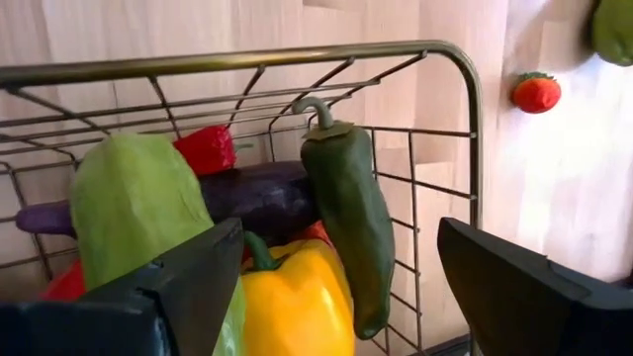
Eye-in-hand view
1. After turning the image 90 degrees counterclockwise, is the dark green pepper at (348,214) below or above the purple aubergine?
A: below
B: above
B: above
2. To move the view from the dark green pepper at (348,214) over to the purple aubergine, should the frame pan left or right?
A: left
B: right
A: left
